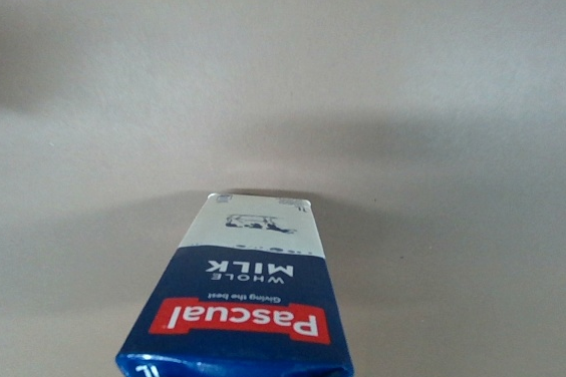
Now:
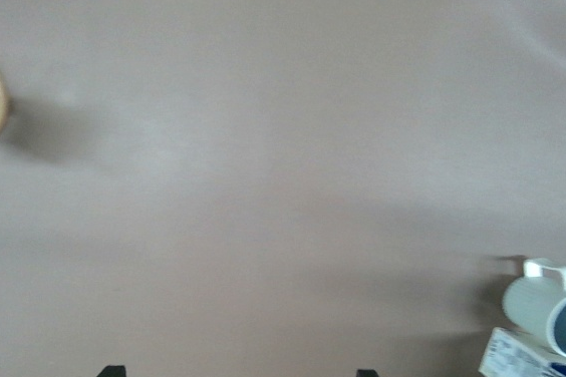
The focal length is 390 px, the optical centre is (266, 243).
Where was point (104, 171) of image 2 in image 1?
[116, 113]
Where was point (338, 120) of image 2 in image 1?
out of view
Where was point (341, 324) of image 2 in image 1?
[510, 308]
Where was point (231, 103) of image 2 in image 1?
out of view
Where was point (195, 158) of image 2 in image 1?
[270, 70]
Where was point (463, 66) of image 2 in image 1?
out of view
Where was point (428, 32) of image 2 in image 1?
out of view
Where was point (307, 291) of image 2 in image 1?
[460, 267]
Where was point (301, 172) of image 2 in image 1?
[454, 74]
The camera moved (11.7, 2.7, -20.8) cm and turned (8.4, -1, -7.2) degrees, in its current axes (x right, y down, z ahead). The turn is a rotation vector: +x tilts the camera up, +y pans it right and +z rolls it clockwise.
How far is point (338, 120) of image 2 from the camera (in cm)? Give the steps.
Match in image 1: out of view, so can't triangulate
Depth by eye ≈ 50.9 cm
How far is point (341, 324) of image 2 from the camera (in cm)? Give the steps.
Match in image 1: (510, 308)
Lens distortion: small
Without the rotation = (510, 308) rotated by (-8.4, 1, 7.2) degrees = (516, 402)
Shift in x = 516 − 341 = 175 px
Pixels from centre = 516 − 266 = 250 px
Depth = (focal length × move right − pixels from centre × move ahead) / shift = (390 × 11.7 − 250 × (-20.8)) / 175 = (4563 − (-5200)) / 175 = 9763 / 175 = 55.8 cm
